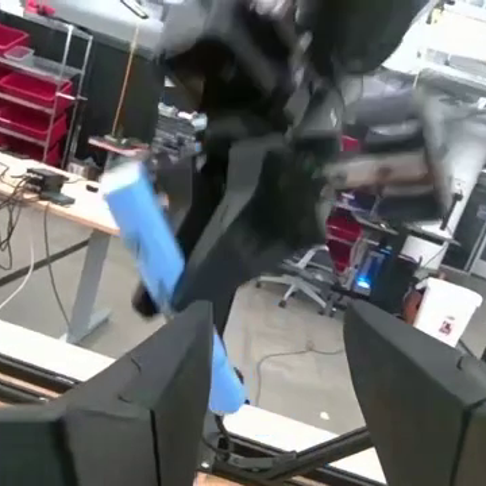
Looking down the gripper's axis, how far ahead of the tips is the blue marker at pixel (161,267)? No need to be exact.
About 6 centimetres along the axis.
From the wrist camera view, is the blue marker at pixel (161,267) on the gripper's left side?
yes
